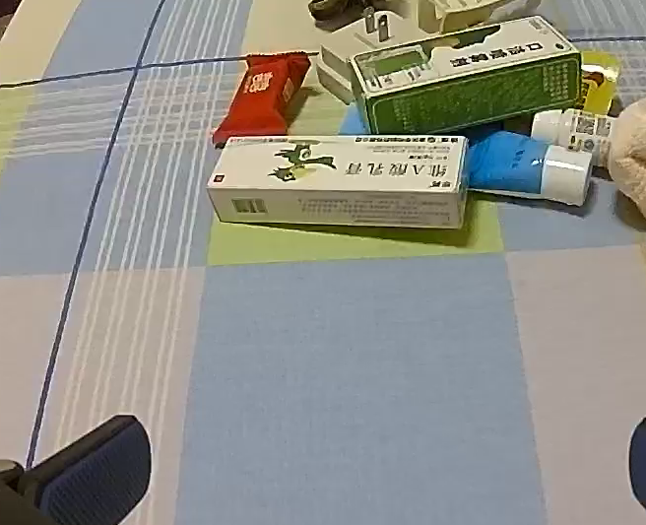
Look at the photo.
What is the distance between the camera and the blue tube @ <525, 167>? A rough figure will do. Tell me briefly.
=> Depth: 36 centimetres.
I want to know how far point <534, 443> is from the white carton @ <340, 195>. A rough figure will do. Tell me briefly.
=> ~15 centimetres
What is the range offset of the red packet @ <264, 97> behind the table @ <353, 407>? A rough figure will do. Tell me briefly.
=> 10 centimetres farther.
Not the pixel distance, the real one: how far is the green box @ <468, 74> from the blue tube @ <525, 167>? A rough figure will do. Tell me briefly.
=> Looks like 6 centimetres.
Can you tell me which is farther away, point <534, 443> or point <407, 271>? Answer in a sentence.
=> Point <407, 271> is the more distant one.
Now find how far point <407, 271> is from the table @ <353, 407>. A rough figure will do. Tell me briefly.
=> Looks like 8 centimetres.
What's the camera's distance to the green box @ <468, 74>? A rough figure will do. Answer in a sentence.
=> Its depth is about 35 centimetres.
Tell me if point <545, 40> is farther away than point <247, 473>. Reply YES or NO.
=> YES
